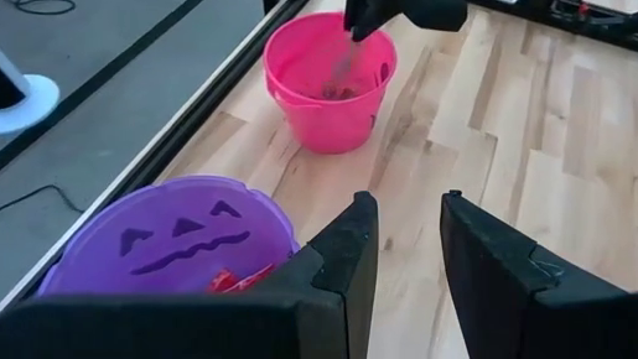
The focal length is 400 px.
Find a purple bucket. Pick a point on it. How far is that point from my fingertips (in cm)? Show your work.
Where the fingertips would meet: at (411, 210), depth ≈ 11.0 cm
Purple bucket: at (195, 227), depth ≈ 35.7 cm
Forward = object depth − fingertip depth = 35.7 − 11.0 = 24.7 cm
Right of the fingertips ≈ -17.0 cm
Down from the fingertips ≈ 5.9 cm
Distance = √(forward² + right² + down²) = √(24.7² + (-17.0)² + 5.9²) = 30.6 cm
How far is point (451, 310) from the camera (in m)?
0.399
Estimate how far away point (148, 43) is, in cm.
181.7
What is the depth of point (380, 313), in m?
0.392
